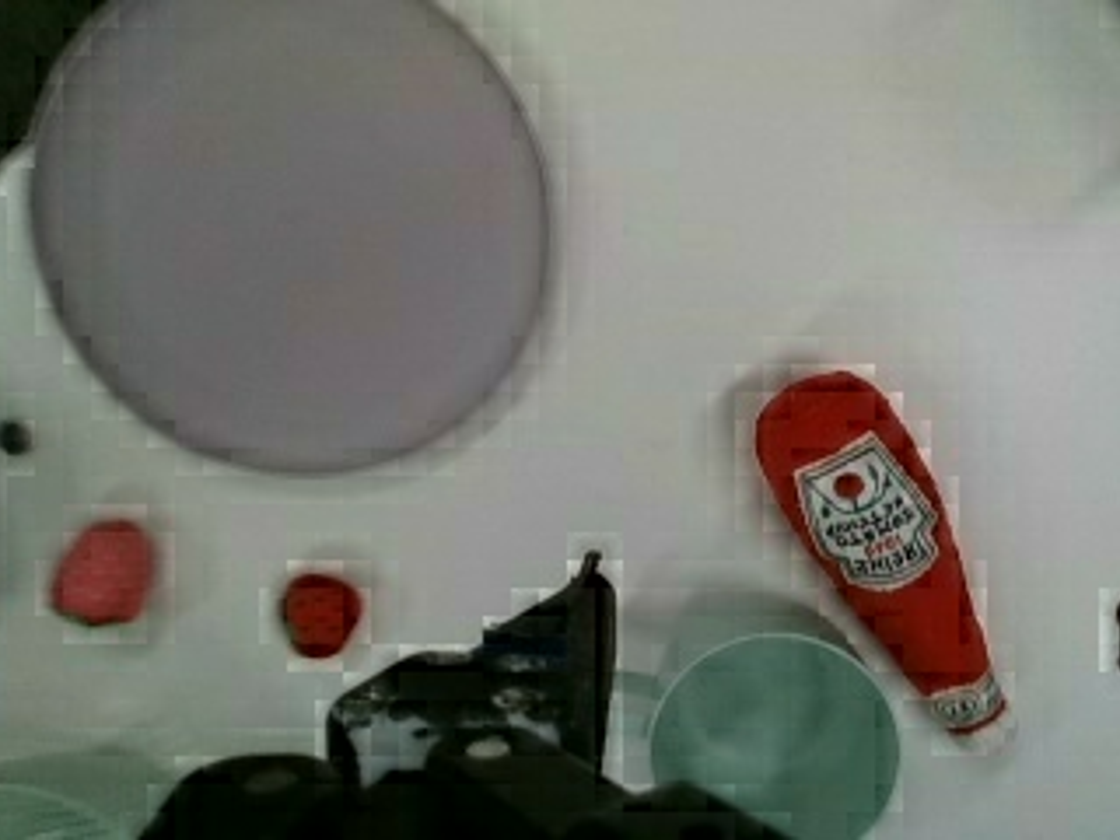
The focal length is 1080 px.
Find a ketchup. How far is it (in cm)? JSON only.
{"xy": [880, 544], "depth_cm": 49.3}
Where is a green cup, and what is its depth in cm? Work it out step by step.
Pixel: (775, 736)
Endpoints: (662, 666), (898, 763)
Apparent span = √((898 − 662)² + (763 − 666)²) = 255 px
Actual span ≈ 11.9 cm
Distance from the camera = focal length × actual span / apparent span = 1080 × 11.9 / 255 = 50.4 cm
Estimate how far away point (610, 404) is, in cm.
53.4
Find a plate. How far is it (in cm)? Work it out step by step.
Pixel: (288, 225)
Endpoints: (33, 236), (547, 236)
Apparent span = 547 − 33 = 514 px
Actual span ≈ 23.6 cm
Distance from the camera = focal length × actual span / apparent span = 1080 × 23.6 / 514 = 49.6 cm
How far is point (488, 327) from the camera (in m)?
0.53
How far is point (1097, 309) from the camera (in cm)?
53.9
